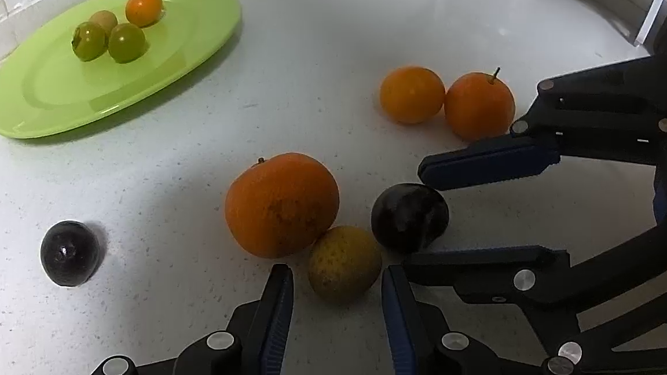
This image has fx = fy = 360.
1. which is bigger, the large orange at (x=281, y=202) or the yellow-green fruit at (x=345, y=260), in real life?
The large orange.
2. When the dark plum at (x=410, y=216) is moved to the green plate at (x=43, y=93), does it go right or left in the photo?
Left.
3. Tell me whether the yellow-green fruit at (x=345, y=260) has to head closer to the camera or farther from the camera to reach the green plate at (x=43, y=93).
Farther.
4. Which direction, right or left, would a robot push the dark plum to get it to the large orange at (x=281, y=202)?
Left.
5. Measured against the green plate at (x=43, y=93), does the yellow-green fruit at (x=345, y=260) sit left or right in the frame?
Right.
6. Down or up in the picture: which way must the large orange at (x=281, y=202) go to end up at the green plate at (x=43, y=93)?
Up.
